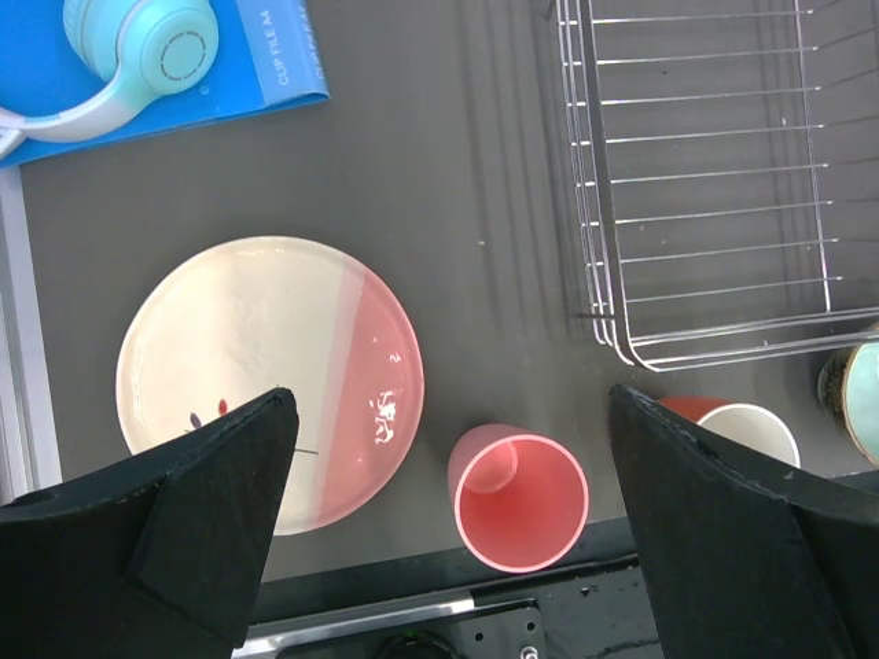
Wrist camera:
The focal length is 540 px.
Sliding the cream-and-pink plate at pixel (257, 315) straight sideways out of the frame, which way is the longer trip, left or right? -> Right
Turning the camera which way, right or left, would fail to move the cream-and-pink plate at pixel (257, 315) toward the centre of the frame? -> Right
